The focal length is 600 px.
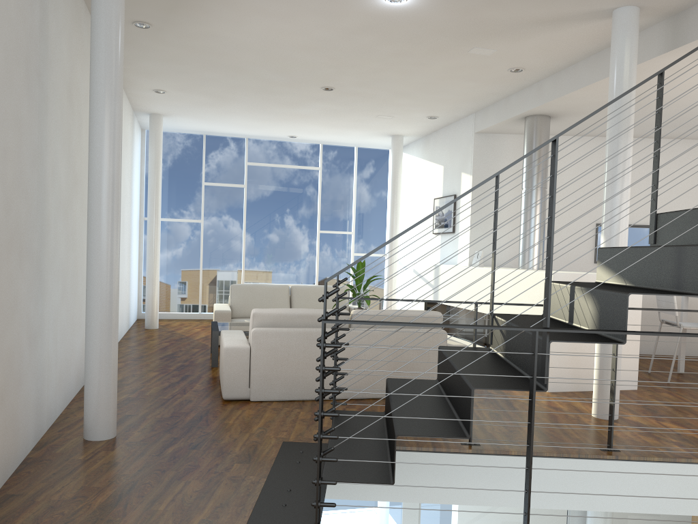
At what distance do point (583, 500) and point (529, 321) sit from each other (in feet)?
3.37

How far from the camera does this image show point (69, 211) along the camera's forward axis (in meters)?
3.39

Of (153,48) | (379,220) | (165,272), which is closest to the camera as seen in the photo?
(153,48)

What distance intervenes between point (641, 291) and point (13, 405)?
241cm

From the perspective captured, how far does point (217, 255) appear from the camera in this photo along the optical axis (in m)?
8.00

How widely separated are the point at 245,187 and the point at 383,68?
364 centimetres

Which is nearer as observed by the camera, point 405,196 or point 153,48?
point 153,48

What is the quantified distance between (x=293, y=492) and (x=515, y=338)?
1.06m

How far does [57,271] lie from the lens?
3.13 m

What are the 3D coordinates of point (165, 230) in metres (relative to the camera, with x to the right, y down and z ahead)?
(-2.37, -0.61, 7.81)

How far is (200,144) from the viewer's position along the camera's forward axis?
7873mm

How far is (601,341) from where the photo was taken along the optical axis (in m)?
2.00

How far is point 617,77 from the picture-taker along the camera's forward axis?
3513 millimetres

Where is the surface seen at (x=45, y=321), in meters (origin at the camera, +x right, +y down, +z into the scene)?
(-1.46, 0.21, 2.90)

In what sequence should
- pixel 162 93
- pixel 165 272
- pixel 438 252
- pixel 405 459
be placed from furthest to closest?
pixel 165 272
pixel 438 252
pixel 162 93
pixel 405 459

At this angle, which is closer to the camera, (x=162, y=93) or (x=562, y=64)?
(x=562, y=64)

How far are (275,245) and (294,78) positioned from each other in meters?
3.33

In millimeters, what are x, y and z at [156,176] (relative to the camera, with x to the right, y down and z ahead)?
(-2151, -1133, 6752)

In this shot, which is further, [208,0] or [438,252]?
[438,252]

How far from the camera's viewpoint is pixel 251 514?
6.96ft

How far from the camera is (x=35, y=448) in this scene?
8.94ft

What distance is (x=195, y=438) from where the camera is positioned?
9.68ft

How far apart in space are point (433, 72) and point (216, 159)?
3.91 metres
